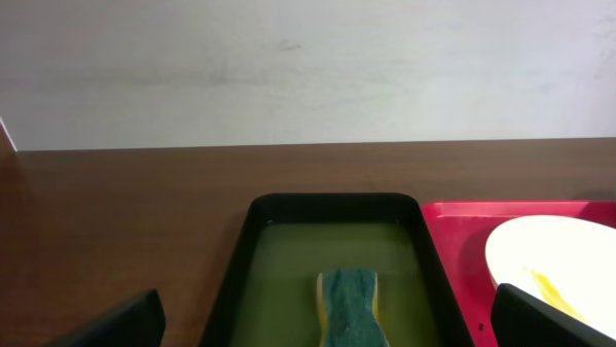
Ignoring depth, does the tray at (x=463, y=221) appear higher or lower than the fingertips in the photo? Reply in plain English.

In the photo, the tray at (x=463, y=221) appears higher than the fingertips.

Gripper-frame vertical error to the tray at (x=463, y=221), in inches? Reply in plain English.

The up/down move of the end effector in its own frame that lines it up with the tray at (x=463, y=221) is 5.7 inches down.

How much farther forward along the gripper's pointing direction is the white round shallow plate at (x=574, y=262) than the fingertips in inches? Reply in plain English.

The white round shallow plate at (x=574, y=262) is 7.9 inches ahead.

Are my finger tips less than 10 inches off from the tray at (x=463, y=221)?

No

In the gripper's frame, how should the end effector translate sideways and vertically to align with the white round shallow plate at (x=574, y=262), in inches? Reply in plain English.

To center the white round shallow plate at (x=574, y=262) on the tool axis, the gripper moves 9.9 inches right and 5.8 inches down.

